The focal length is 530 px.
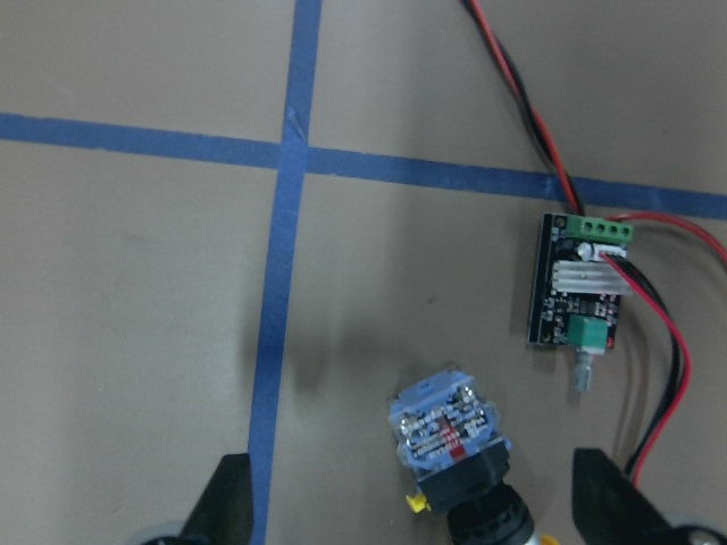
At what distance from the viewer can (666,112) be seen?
206mm

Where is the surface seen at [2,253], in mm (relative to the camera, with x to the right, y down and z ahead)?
(-135, -8, 195)

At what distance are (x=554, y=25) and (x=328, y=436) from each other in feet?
0.593

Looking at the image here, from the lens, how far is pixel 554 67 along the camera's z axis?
0.666 ft

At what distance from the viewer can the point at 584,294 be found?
0.660ft

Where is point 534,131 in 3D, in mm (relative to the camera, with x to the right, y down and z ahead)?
(64, -55, 201)

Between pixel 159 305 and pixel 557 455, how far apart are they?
0.166 m

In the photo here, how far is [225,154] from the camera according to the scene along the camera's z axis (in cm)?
19.8

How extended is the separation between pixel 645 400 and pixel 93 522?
0.724 feet

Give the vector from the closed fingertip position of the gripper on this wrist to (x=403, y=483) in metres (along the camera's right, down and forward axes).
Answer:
(0.002, 0.024, 0.046)

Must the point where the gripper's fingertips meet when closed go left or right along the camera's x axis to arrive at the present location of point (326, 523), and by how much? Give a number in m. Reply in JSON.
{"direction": "left", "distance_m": 0.028}

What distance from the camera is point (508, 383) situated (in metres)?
0.207

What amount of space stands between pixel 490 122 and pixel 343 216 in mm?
67

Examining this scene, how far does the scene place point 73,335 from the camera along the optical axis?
0.649ft

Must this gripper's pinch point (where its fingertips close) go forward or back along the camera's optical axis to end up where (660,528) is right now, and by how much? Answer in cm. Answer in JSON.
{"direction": "back", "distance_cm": 5.1}

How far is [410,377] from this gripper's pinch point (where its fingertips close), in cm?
4.8

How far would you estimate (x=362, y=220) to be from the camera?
20.2cm

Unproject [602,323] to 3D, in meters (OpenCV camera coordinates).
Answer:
(0.086, 0.018, 0.193)

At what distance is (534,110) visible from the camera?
20.1 centimetres

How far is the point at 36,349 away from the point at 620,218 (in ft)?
0.747

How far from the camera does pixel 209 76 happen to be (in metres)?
0.197

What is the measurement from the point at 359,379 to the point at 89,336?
10.3cm
